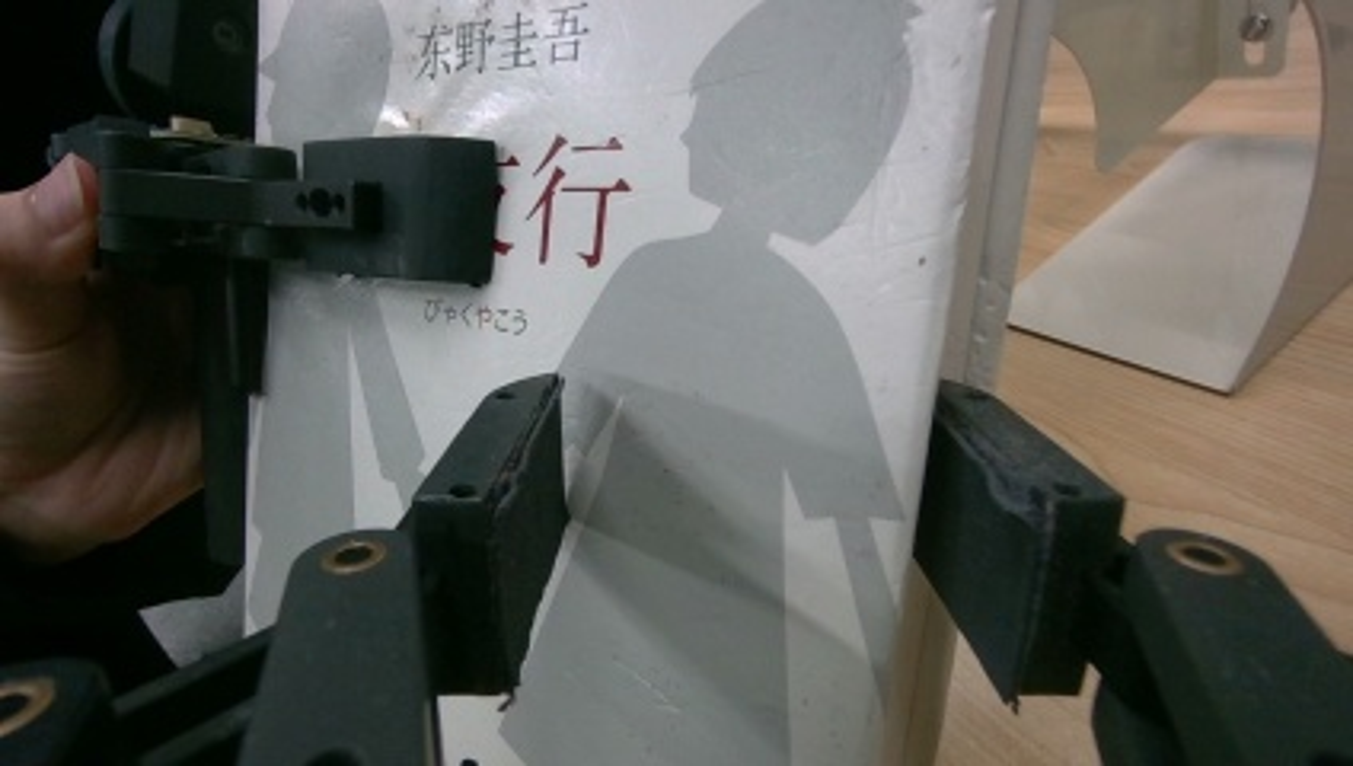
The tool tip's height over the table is 0.108 metres.
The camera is 0.179 metres above the table.
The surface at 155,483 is 0.110 metres above the table.
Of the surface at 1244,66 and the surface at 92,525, the surface at 1244,66 is lower.
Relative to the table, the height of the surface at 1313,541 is 0.000 metres.
